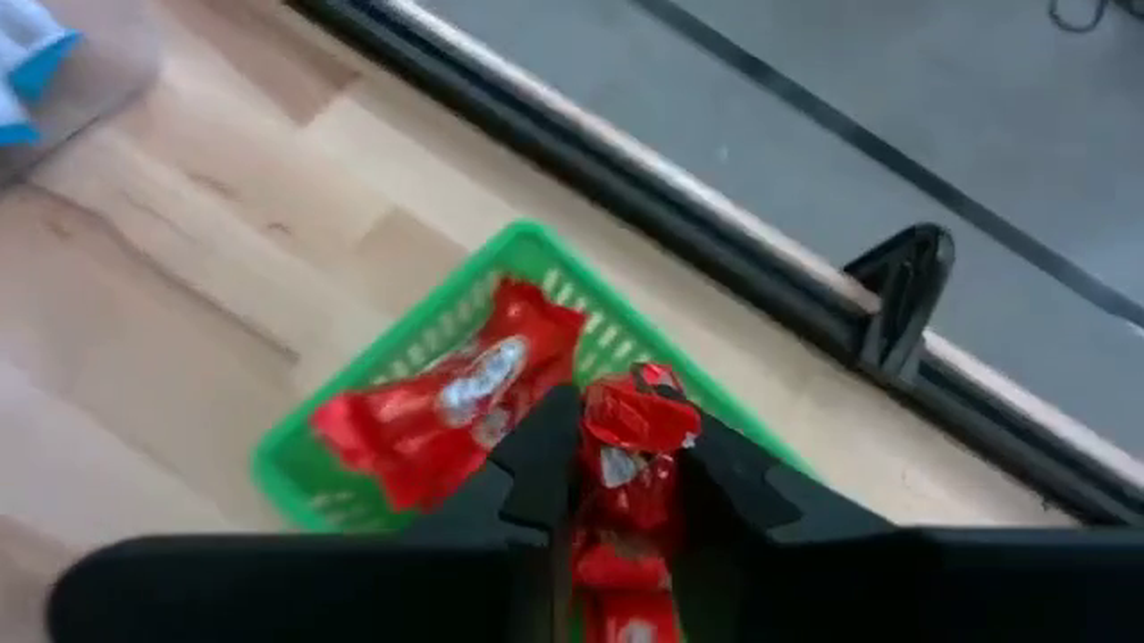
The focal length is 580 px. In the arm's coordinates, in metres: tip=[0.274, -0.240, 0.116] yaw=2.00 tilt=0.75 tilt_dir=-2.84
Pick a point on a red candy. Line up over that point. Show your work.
Red candy: at (624, 436)
Spot straight below the gripper: (560, 486)
Offset right in the picture ≈ -0.006 m (measured in the arm's xy plane; from this camera angle, the point appears right of the landing spot)
Offset up in the picture ≈ -0.007 m (measured in the arm's xy plane; from this camera angle, the point appears above the landing spot)
Picture right, in the arm's axes = (cos(yaw), sin(yaw)) = (cos(2.00), sin(2.00)) = (-0.416, 0.909)
Picture up, in the arm's axes = (-sin(yaw), cos(yaw)) = (-0.909, -0.416)
Move = offset right × picture right + offset up × picture up = -0.006 × (-0.416, 0.909) + (-0.007) × (-0.909, -0.416) = (0.009, -0.003) m
Goal = tip + move = (0.274, -0.240) + (0.009, -0.003) = (0.283, -0.243) m
Length of the move = √(0.009² + (-0.003)²) = 0.009 m
Already lined up (within 0.02 m)? 0.009 < 0.02, so yes
